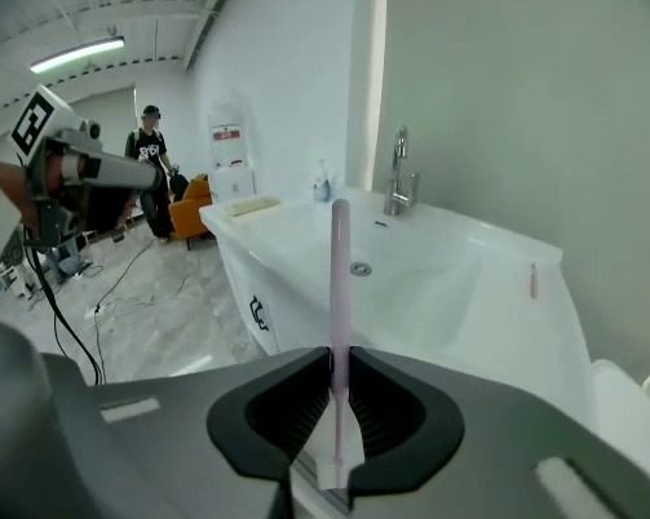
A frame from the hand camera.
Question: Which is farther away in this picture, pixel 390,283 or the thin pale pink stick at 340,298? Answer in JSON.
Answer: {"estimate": "pixel 390,283"}

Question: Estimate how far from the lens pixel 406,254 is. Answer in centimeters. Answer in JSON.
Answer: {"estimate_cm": 53.0}

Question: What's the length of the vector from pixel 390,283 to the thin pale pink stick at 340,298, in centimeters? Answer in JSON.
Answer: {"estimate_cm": 45.6}

